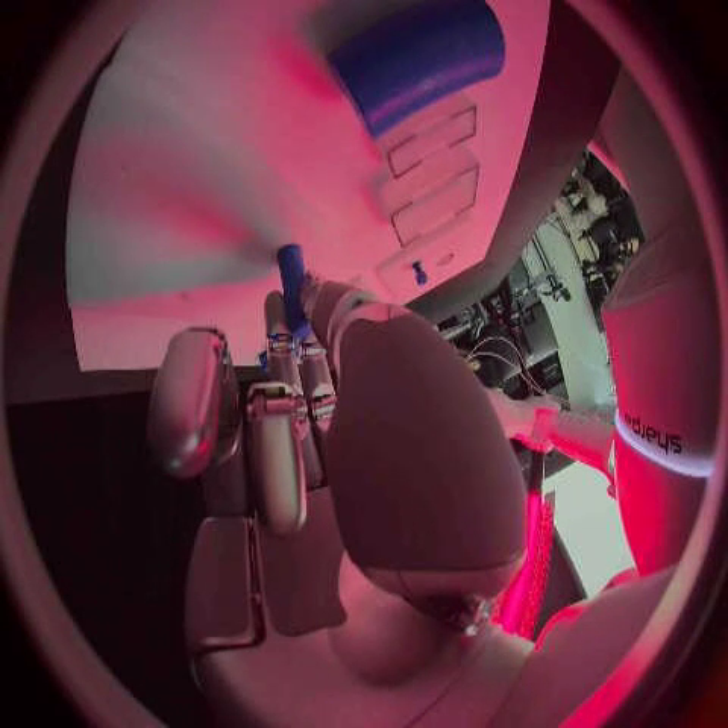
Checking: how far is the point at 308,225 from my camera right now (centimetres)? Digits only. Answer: 11.7
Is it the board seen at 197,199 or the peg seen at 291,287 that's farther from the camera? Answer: peg
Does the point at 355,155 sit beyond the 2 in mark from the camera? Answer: Yes
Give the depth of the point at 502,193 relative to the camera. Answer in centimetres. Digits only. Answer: 15.3
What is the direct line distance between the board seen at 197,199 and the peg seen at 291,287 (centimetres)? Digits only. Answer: 6.8
